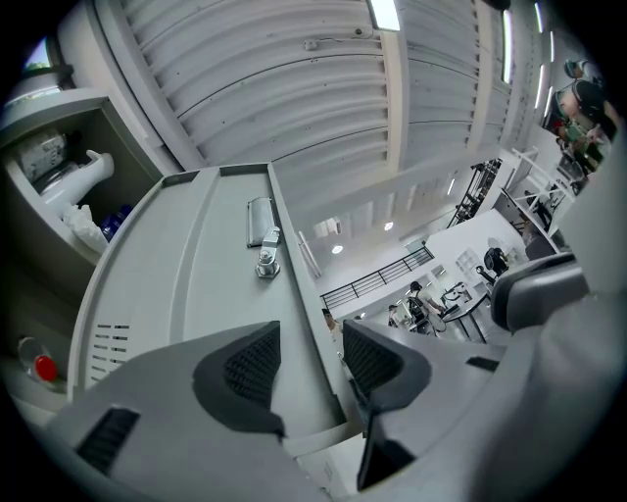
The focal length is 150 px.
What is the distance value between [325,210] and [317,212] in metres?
0.09

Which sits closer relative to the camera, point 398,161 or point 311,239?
point 398,161

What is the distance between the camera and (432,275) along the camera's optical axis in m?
6.01

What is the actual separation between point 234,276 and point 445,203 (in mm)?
9406

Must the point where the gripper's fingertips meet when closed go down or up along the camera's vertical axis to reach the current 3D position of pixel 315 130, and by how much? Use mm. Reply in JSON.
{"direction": "up", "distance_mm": 1105}

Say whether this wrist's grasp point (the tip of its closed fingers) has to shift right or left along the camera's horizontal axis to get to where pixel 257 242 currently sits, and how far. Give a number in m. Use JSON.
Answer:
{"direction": "left", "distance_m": 0.063}

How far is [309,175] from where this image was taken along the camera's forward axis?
142.5 centimetres

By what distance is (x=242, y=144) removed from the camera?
1.01 m

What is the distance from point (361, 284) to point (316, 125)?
669.7cm

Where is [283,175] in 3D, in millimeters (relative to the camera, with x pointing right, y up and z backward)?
(-295, 718, -1346)

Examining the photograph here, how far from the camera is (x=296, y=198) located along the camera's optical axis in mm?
1574

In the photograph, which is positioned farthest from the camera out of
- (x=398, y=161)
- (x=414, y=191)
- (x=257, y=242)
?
(x=414, y=191)

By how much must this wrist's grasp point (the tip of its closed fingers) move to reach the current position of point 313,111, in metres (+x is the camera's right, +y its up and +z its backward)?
(-0.007, 1.206, -0.860)

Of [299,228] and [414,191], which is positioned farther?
[414,191]

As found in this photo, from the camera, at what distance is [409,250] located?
6.56 meters

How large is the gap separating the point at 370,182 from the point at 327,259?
227.72 inches

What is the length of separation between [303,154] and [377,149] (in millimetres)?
848

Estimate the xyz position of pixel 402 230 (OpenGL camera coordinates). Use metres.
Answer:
(4.168, 0.873, -6.372)

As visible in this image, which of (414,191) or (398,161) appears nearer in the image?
(398,161)

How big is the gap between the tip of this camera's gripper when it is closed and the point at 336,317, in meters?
6.97

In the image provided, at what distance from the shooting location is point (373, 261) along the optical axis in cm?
667.7

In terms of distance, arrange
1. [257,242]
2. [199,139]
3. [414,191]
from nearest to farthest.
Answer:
[257,242] → [199,139] → [414,191]

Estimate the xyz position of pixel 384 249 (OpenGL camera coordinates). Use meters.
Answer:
(3.426, -0.009, -6.785)

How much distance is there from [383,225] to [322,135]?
6155 millimetres

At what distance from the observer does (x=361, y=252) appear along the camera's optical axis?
6.95 metres

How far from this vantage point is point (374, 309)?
21.851 feet

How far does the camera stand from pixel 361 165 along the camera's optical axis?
1496mm
